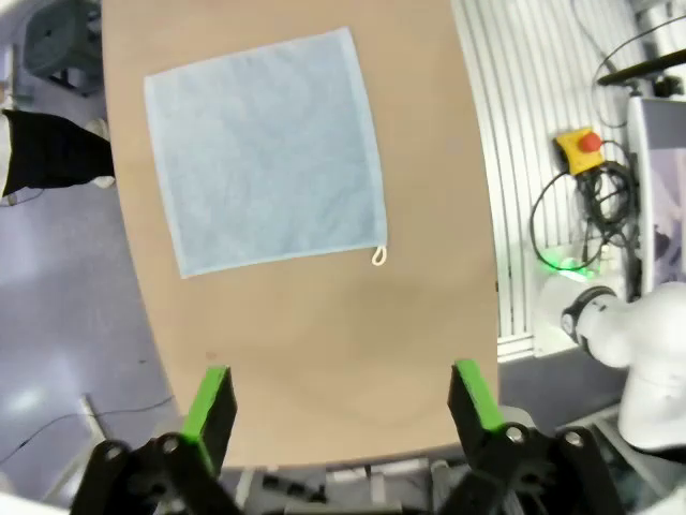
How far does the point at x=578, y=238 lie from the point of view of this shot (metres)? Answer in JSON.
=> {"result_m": 0.718}
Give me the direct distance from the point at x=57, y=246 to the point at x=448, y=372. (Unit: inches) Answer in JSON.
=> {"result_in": 71.4}
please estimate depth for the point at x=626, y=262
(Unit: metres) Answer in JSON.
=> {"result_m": 0.711}
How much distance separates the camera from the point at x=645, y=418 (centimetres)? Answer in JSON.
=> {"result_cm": 40.8}
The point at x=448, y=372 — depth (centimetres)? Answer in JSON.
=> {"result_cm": 64.0}
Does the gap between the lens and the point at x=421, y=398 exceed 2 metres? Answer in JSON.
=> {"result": false}
